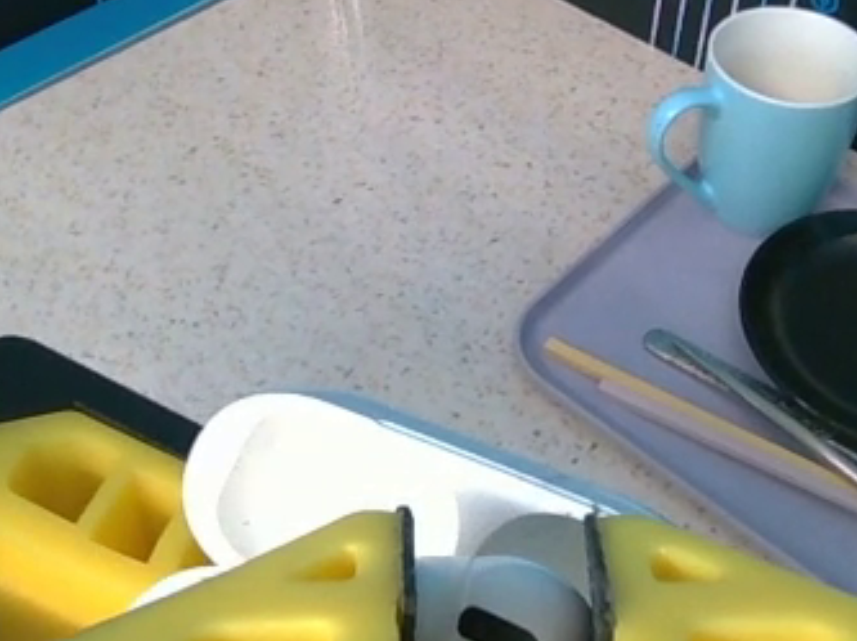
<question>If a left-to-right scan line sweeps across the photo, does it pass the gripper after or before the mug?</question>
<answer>Before</answer>
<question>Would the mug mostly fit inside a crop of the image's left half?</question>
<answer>No</answer>
